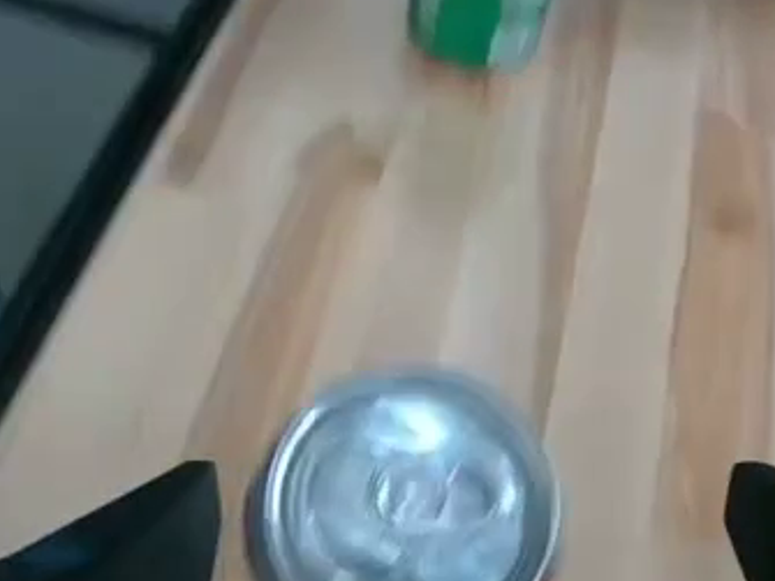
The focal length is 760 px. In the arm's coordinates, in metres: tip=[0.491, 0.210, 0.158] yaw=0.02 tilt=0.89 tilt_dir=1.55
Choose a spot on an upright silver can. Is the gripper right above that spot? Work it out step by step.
Upright silver can: pixel (408, 519)
Going straight down, the gripper lands at: (469, 566)
Error right in the image ≈ -0.012 m
Error up in the image ≈ 0.008 m
Image right, in the arm's axes = (cos(yaw), sin(yaw)) = (cos(0.02), sin(0.02)) = (1.000, 0.020)
Image up, in the arm's axes = (-sin(yaw), cos(yaw)) = (-0.020, 1.000)
Move = error right × image right + error up × image up = -0.012 × (1.000, 0.020) + 0.008 × (-0.020, 1.000) = (-0.012, 0.008) m
Target = tip + move = (0.491, 0.210) + (-0.012, 0.008) = (0.479, 0.218) m
Length of the move = √((-0.012)² + 0.008²) = 0.014 m
Lined up (within 0.02 m)? 0.014 < 0.02, so yes
